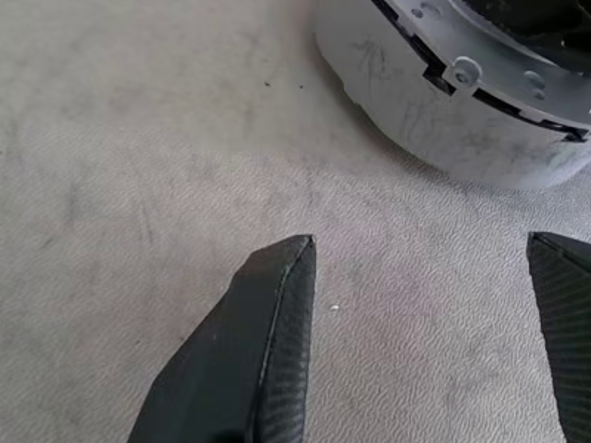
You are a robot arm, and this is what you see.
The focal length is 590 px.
Camera distance of the motor housing at (477, 65)? Tell me briefly. -> That's 4.7 inches.
Which one is more distant from the lens: the point at (523, 197) or the point at (486, 40)? Tell me briefly. -> That would be the point at (523, 197).
From where this photo was taken, how far away is the point at (467, 392)? Tell me briefly. -> It's roughly 4.7 inches from the lens.
How far from the camera would you say the point at (359, 18) is? Tell me briefly. -> Estimated at 5.3 inches.
How far is the point at (486, 374) from where the picture was taken? Tell me briefly. -> It's 4.8 inches away.
